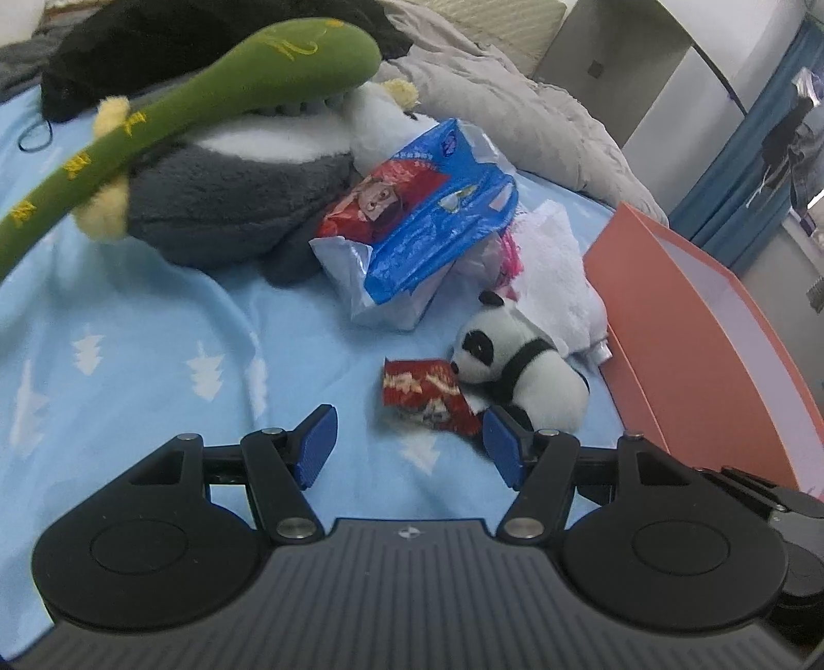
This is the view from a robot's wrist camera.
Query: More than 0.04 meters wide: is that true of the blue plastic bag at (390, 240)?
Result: Yep
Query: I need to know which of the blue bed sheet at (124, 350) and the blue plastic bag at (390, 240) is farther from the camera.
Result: The blue plastic bag is the more distant one.
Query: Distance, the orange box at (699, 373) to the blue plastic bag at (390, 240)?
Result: Straight line: 247 millimeters.
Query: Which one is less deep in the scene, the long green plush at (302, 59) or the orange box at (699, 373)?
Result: Looks like the long green plush.
